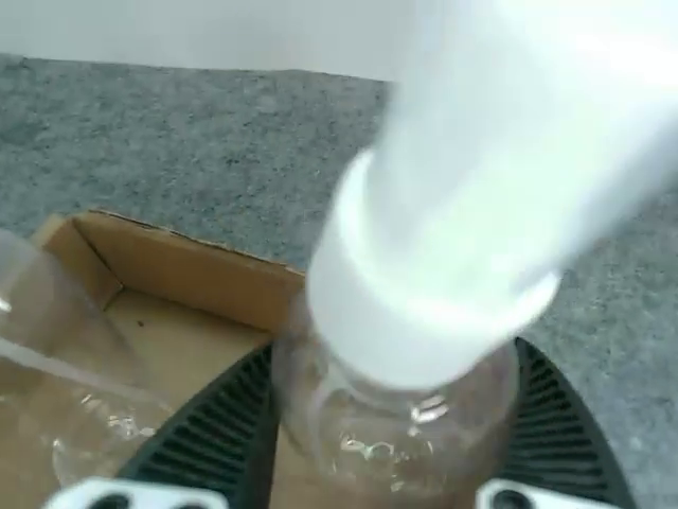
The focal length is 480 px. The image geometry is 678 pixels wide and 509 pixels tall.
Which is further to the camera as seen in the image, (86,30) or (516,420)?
(86,30)

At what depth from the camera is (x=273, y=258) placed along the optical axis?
7.64 inches

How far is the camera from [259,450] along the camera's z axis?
0.291ft

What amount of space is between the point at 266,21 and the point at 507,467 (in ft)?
0.754

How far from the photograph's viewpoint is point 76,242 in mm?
159

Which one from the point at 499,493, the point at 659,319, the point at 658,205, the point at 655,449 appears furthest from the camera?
the point at 658,205

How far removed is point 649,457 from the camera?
0.149 meters

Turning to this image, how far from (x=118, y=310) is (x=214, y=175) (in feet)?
0.245

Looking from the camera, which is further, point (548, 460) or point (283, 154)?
point (283, 154)

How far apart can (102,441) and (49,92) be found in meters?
0.199

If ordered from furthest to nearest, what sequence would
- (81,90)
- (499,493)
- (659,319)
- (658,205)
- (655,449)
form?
(81,90), (658,205), (659,319), (655,449), (499,493)

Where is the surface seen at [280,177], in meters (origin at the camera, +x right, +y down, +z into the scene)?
(-0.033, -0.035, 0.219)

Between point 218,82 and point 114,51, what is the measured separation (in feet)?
0.206

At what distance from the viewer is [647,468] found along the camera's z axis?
14.7cm

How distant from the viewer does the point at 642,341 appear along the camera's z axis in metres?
0.171

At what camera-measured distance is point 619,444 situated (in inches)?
5.95

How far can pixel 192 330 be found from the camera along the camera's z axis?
0.571 ft

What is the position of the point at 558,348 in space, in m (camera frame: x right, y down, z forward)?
(0.074, 0.033, 0.170)

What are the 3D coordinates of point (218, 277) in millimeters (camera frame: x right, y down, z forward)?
(-43, 7, 156)

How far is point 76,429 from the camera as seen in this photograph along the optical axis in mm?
155

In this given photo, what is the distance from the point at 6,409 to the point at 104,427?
0.098 ft

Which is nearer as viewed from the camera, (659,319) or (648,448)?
(648,448)

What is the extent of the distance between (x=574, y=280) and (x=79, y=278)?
0.181 metres
